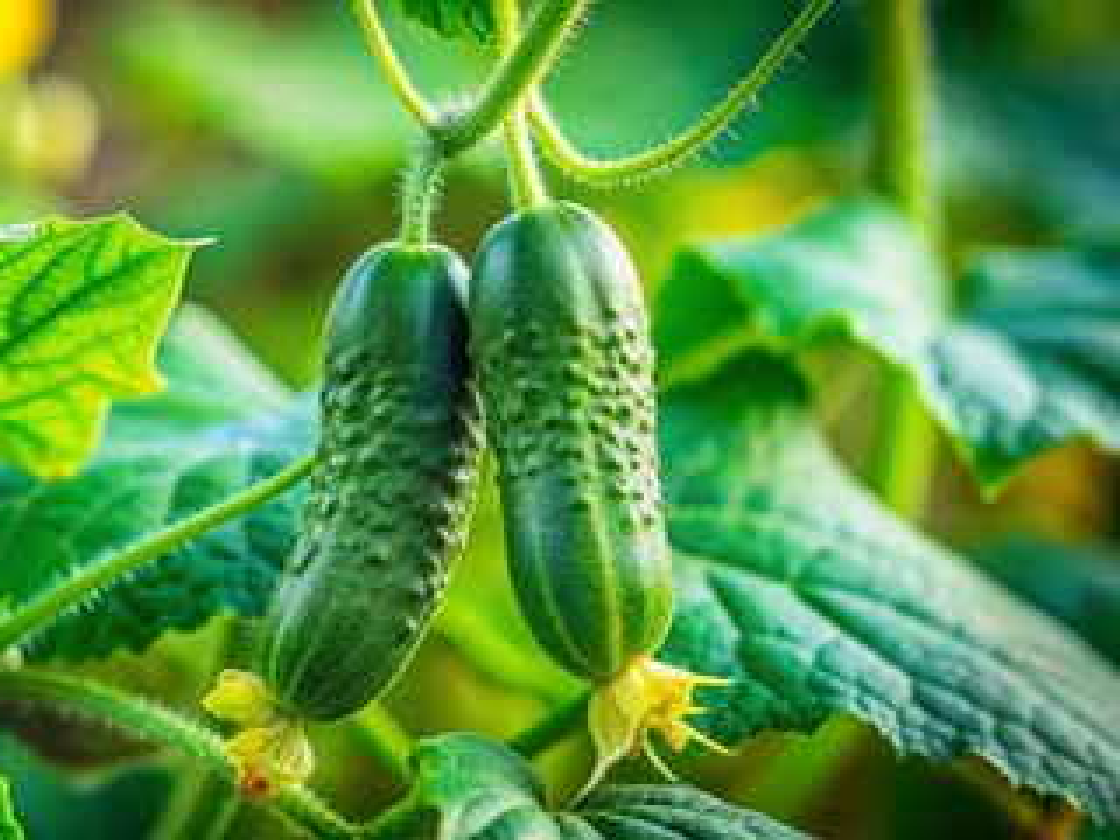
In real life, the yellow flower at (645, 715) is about 3.5 centimeters long.
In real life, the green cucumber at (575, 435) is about 9.3 centimeters long.
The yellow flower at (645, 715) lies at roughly 58.3 centimeters from the camera.
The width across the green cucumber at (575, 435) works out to 3.2 centimeters.
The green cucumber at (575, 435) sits 58.0 centimeters from the camera.
